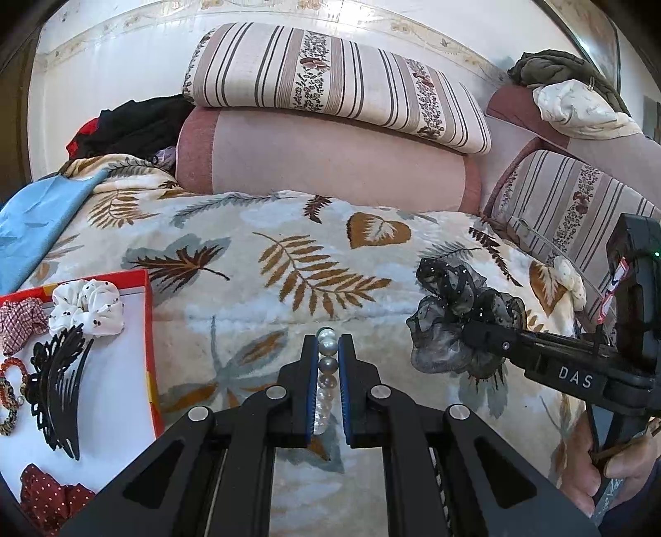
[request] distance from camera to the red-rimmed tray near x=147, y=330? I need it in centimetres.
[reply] 17 centimetres
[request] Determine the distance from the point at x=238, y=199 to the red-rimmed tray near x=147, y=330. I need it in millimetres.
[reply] 328 millimetres
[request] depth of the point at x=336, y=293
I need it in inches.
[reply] 11 inches
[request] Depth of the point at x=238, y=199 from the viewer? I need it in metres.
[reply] 0.44 metres
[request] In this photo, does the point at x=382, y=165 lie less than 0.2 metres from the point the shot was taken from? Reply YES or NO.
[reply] NO
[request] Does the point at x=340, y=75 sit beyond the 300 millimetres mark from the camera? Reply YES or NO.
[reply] YES
